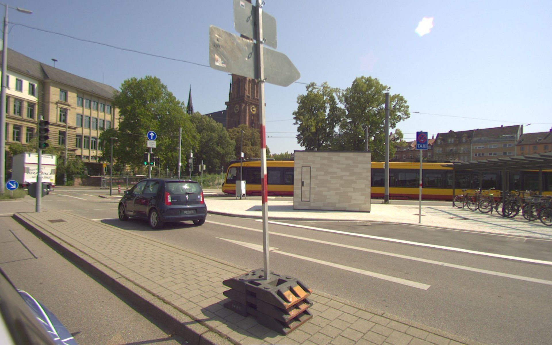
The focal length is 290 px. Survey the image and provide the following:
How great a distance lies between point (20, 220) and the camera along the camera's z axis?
9.36m

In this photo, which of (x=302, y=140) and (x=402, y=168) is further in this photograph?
(x=302, y=140)

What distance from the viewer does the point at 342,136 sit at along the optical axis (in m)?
54.7

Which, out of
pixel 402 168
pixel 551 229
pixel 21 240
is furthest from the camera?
pixel 402 168

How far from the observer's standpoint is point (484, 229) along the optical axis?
30.7 ft

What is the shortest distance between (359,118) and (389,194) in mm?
34722

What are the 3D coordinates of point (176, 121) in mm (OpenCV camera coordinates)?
(-17954, -9180, 53841)

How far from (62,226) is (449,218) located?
48.5 ft

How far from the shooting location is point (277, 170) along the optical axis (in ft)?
84.7

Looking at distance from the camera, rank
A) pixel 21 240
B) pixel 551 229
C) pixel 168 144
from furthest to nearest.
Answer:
pixel 168 144 → pixel 551 229 → pixel 21 240

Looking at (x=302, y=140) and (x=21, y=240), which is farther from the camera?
(x=302, y=140)

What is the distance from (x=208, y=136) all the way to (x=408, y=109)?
39.6 meters

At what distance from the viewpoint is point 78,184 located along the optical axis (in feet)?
159

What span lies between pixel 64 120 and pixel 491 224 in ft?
229

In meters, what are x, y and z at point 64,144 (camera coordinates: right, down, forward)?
(-41.98, -5.26, 58.04)

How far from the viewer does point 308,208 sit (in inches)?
549

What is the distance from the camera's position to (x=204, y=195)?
794cm

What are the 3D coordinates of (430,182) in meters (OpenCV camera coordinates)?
(14.68, 0.98, 26.45)

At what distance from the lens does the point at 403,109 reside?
163ft

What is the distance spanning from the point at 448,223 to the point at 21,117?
6705 centimetres

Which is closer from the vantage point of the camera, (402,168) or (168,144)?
(402,168)

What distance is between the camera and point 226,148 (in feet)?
221

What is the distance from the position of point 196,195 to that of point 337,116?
54.0m
